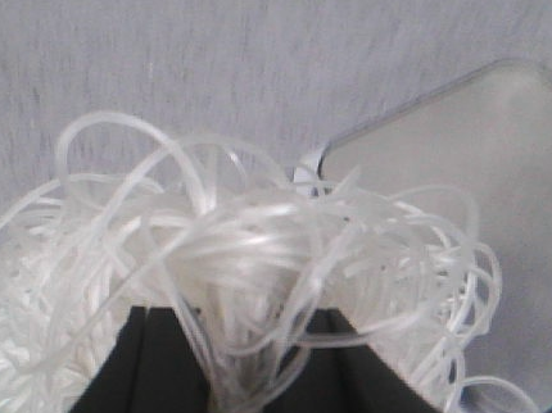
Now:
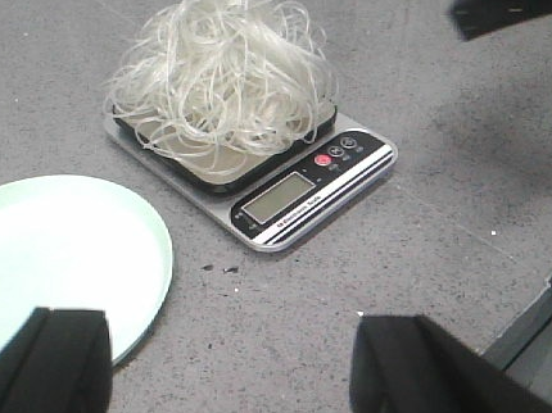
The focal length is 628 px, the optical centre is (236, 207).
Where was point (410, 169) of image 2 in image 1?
out of view
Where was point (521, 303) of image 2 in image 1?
out of view
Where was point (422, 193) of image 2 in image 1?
out of view
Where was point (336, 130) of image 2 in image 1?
out of view
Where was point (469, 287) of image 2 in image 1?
out of view
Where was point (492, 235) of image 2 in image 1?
out of view
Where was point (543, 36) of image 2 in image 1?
out of view
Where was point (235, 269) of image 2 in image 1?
out of view
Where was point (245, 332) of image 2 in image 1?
out of view
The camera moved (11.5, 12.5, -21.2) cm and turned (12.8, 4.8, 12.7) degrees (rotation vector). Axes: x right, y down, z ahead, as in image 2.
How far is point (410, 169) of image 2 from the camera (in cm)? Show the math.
In image 1: out of view, so can't triangulate
Estimated depth ≈ 48.6 cm
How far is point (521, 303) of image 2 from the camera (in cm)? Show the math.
In image 1: out of view, so can't triangulate
Estimated depth ≈ 39.3 cm
